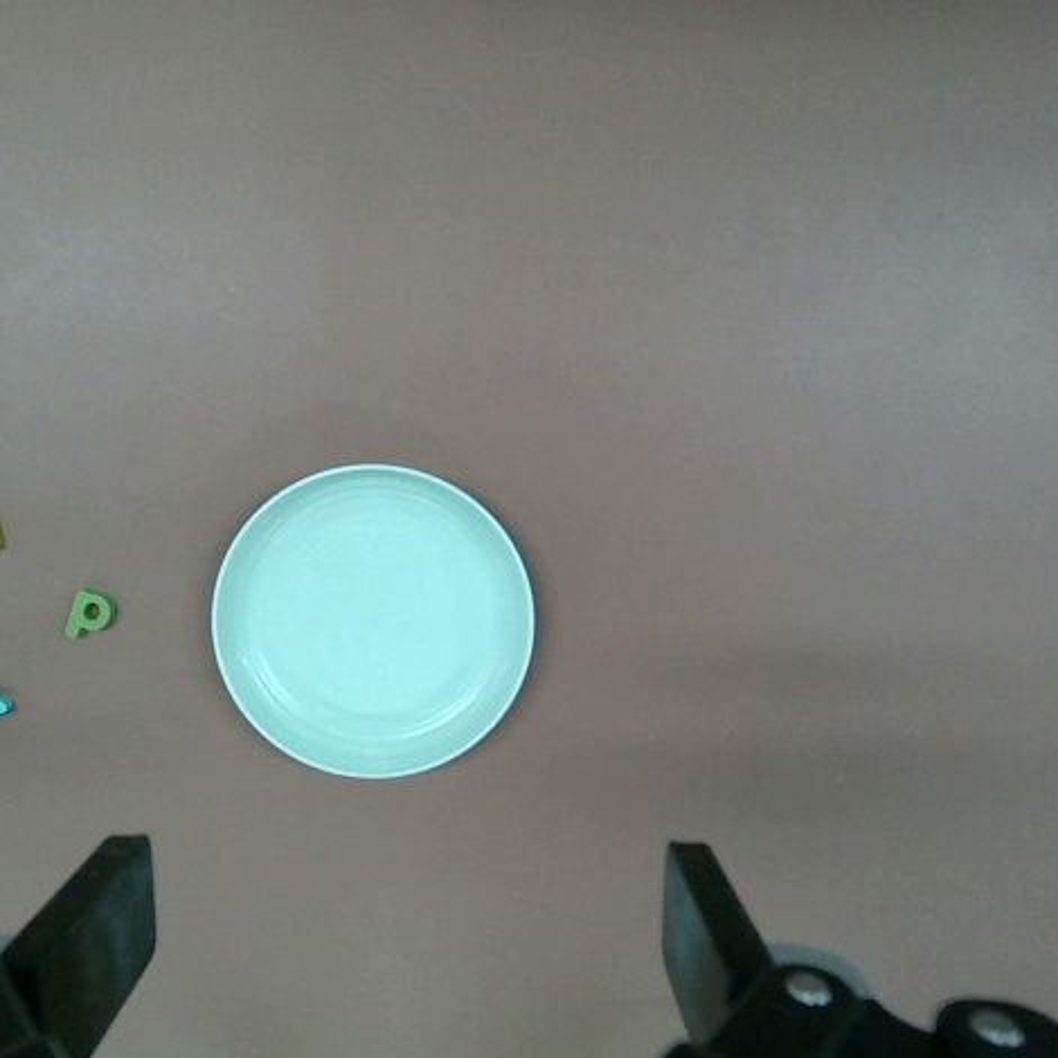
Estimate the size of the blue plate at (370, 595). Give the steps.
True size ≈ 19.8 cm
Edges: (212, 621), (532, 621)
Size in the image = 532 - 212 = 320 px
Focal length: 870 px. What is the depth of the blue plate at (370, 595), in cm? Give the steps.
Depth = focal length * true size / size in the image = 870 * 19.8 / 320 = 53.8 cm
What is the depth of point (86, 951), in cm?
12.3
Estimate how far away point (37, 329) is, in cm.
53.5
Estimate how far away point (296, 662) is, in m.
0.561
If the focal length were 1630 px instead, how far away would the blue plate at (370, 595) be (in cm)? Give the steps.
Depth = focal length * true size / size in the image = 1630 * 19.8 / 320 = 100.9 cm
